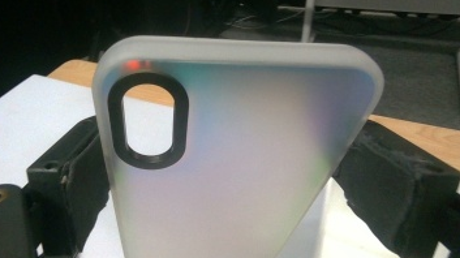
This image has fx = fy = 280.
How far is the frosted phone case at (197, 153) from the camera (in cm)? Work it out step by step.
Physical size ≈ 6.4 cm
Endpoints: (104, 153), (344, 153)
Size in pixels = 344 - 104 = 240 px
Depth = focal length × physical size / size in pixels = 280 × 6.4 / 240 = 7.5 cm
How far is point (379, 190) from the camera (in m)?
0.075
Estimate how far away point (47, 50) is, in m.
1.333
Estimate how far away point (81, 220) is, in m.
0.073
